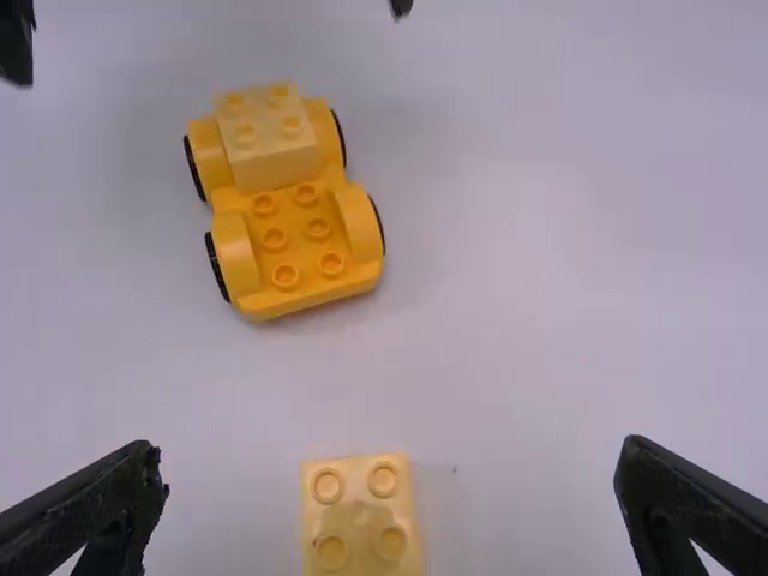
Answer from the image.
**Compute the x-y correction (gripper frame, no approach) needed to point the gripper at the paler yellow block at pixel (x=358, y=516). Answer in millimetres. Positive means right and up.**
[-8, -40]

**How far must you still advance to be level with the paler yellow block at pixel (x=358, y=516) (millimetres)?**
20

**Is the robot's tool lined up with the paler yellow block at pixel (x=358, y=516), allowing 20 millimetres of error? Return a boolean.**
False

